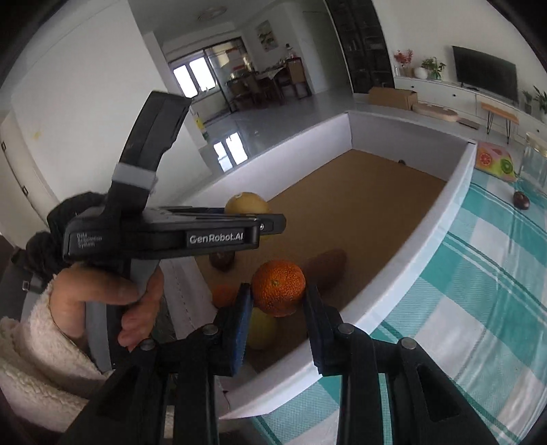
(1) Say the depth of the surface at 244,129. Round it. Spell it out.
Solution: Two hundred ninety-four centimetres.
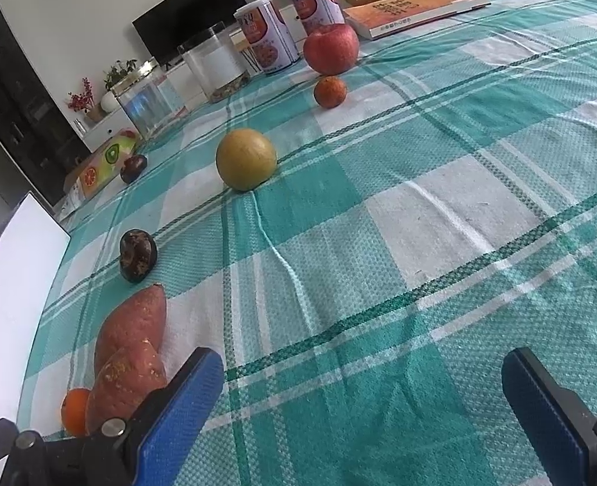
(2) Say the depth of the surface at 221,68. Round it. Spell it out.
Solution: Fifty-one centimetres.
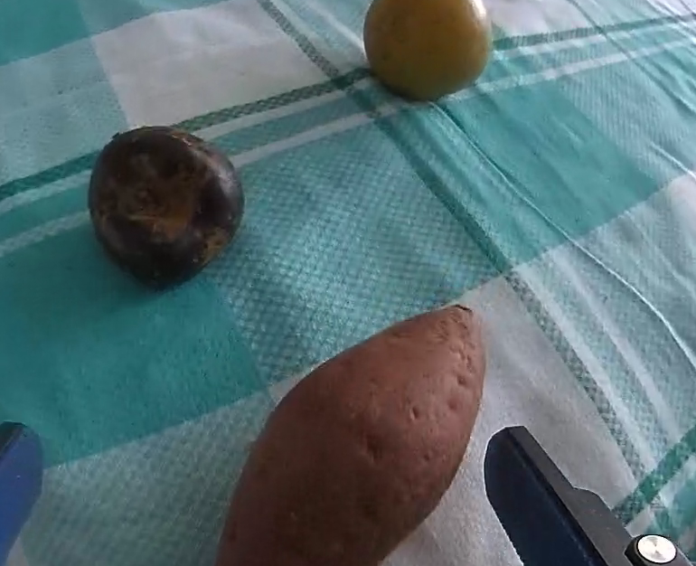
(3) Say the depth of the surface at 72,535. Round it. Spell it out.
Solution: Eleven centimetres.
